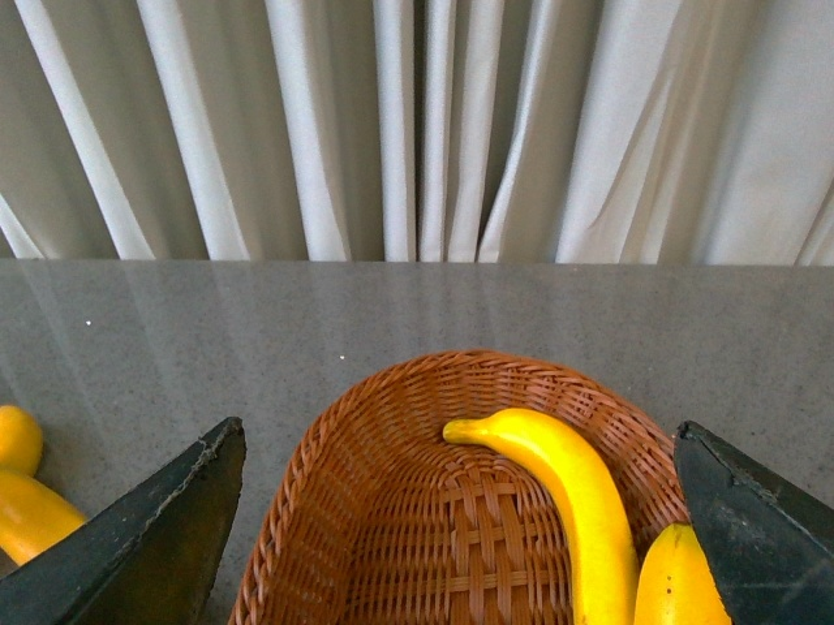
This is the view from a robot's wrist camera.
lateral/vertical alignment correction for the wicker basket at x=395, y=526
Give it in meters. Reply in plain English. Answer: To line the gripper up with the wicker basket, it should move 0.022 m left and 0.216 m down.
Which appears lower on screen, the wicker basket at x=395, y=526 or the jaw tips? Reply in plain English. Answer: In the photo, the wicker basket at x=395, y=526 appears lower than the jaw tips.
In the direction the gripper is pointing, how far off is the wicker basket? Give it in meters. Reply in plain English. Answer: The forward distance from the fingertips along the tool axis to the wicker basket is 0.148 m.
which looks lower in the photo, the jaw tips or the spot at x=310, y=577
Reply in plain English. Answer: In the photo, the spot at x=310, y=577 appears lower than the jaw tips.
